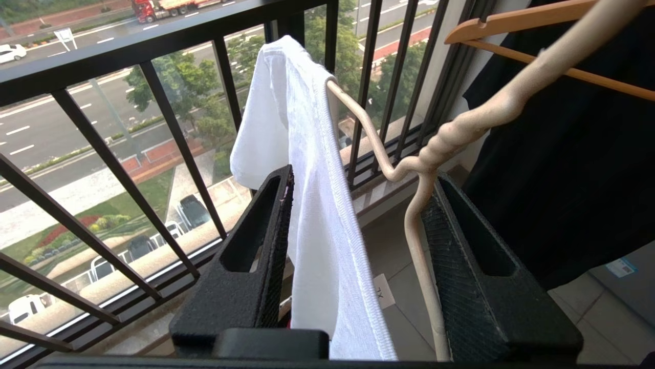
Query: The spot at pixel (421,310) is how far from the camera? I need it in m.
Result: 1.497
